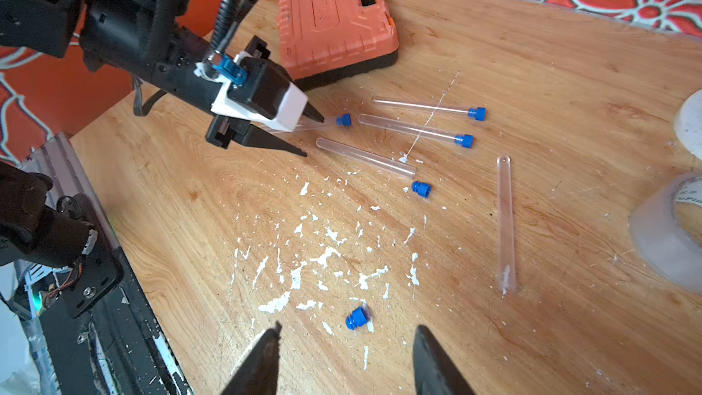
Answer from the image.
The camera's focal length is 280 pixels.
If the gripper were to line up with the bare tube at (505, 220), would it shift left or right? Right!
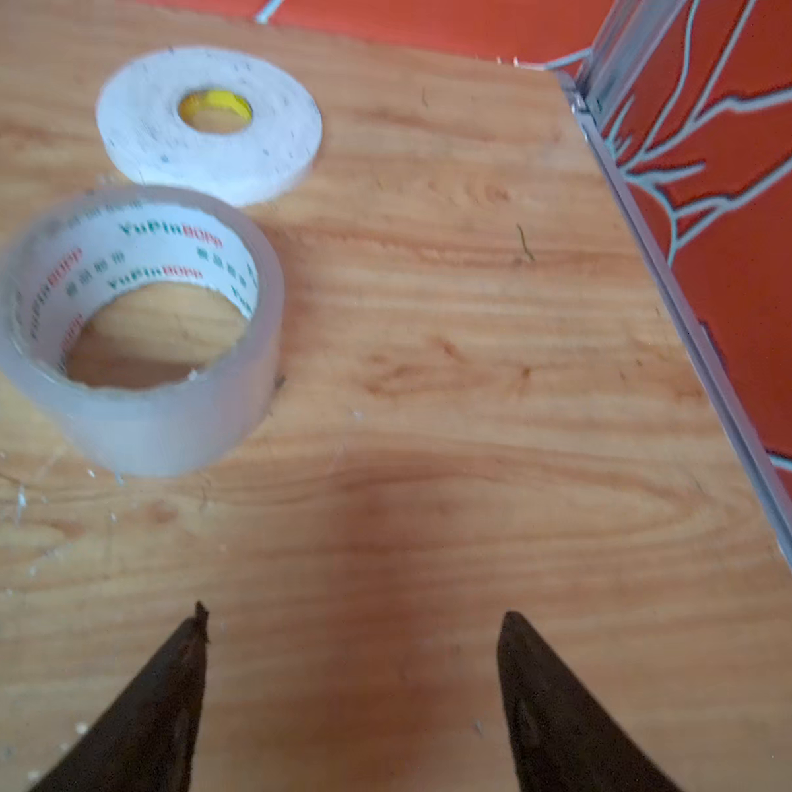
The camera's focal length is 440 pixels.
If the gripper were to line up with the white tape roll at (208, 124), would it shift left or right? Left!
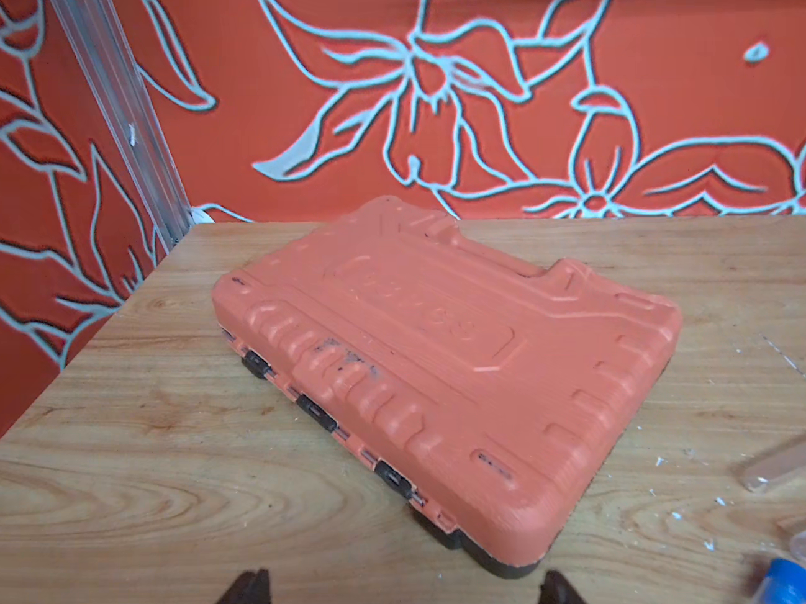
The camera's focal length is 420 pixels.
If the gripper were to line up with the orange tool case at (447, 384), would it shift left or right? Right!
